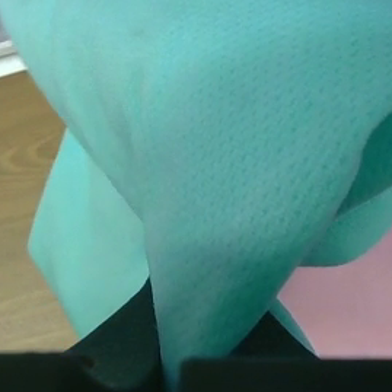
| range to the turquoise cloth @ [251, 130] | 3.4 inches. |
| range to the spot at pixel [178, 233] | 3.6 inches. |
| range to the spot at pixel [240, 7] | 3.8 inches. |
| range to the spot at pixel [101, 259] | 7.7 inches. |
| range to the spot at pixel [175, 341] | 3.3 inches. |
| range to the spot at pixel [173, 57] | 3.9 inches. |
